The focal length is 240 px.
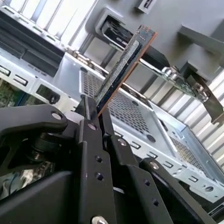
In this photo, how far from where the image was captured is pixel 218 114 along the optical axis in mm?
286

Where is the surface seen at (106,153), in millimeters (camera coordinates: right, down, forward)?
(-2, 18, 100)

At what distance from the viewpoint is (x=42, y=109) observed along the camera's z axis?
0.104 m

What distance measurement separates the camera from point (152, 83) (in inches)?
15.20

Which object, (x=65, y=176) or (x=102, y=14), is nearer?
(x=65, y=176)

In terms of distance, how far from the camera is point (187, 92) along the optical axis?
0.313 meters

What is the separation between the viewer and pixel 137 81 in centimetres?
38.1

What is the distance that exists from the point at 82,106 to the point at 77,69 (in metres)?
0.144

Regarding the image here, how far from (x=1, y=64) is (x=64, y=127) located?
0.338ft

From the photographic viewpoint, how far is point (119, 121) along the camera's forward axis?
8.94 inches

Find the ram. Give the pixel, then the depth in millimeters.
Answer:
[127, 68], 135 millimeters

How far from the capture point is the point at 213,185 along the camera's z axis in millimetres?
266

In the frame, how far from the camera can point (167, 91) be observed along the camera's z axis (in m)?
0.396

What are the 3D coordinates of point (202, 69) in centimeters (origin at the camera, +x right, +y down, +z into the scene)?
(13.7, -6.4, 38.0)

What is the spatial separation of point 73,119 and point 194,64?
0.976 ft

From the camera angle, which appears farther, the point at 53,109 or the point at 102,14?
the point at 102,14

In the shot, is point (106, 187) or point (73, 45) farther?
point (73, 45)
